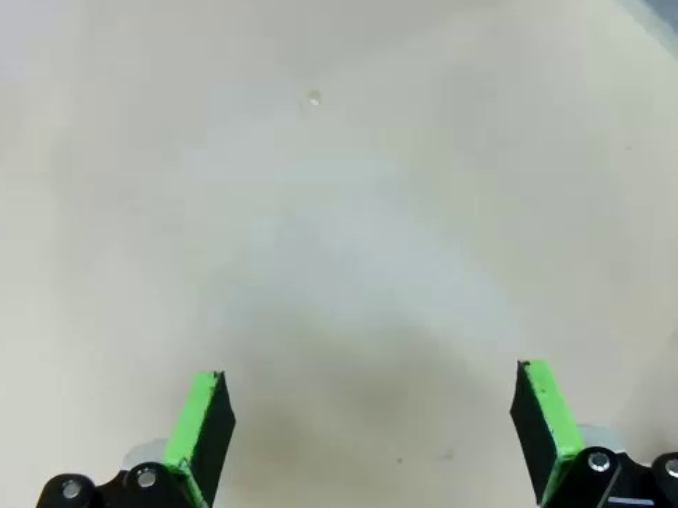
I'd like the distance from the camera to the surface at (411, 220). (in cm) 25.8 cm
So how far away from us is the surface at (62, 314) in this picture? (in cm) 23.5 cm
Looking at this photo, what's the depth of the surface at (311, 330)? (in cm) 24.8 cm
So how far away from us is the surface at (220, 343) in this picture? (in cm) 24.3 cm
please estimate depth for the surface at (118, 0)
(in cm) 25.0 cm
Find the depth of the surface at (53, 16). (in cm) 24.6 cm
